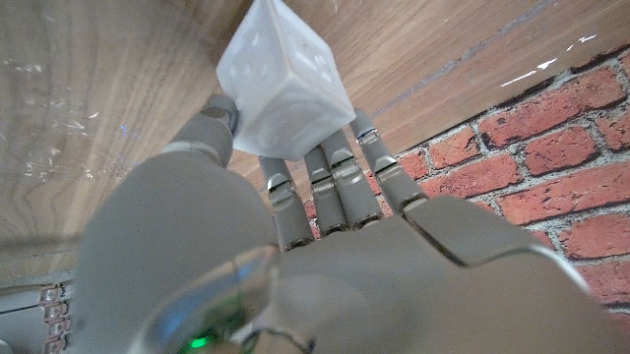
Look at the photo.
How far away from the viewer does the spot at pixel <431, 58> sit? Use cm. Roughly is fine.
around 22 centimeters

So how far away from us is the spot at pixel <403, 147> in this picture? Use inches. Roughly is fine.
around 19 inches

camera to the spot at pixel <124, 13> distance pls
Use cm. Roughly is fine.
around 11 centimeters

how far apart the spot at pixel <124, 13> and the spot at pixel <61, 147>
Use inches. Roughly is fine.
around 5 inches

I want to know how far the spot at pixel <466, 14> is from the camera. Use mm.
around 178 millimeters

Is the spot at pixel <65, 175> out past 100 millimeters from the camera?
yes

